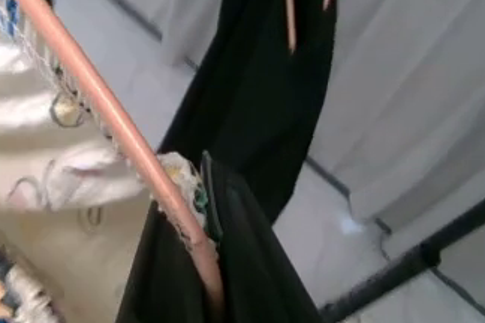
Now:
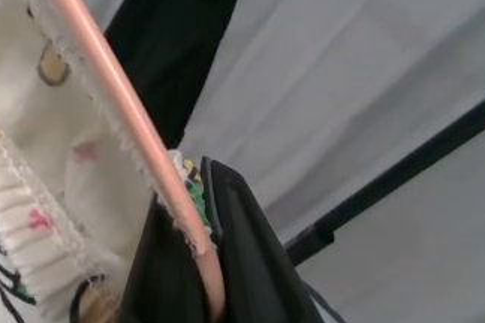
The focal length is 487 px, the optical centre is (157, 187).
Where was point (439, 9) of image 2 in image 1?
out of view
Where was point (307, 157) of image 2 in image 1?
[435, 146]
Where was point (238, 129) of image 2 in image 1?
[357, 121]
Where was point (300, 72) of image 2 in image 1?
[419, 59]
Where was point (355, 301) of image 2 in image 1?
out of view
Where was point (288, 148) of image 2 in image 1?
[412, 138]
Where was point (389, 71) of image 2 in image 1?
out of view
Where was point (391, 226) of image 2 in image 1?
out of view
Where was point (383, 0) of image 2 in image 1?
out of view
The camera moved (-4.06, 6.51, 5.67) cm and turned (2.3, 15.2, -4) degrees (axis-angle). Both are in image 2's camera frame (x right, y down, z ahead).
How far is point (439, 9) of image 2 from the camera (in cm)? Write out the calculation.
In image 1: out of view, so can't triangulate
Estimated depth ≈ 92.7 cm
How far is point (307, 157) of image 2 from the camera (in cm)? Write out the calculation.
In image 1: (435, 146)
Lens distortion: small
Corrected for the turn = (435, 146) rotated by (-2.3, -15.2, 4) degrees = (284, 182)
Shift in y = 182 - 157 = 25 px
Pixels from centre = 182 - 187 = -5 px
Depth = (focal length · move down - pixels from centre · move ahead) / shift = (487 · 6.51 - (-5) · 5.67) / 25 = (3170.37 - (-28.35)) / 25 = 3198.72 / 25 = 127.9 cm
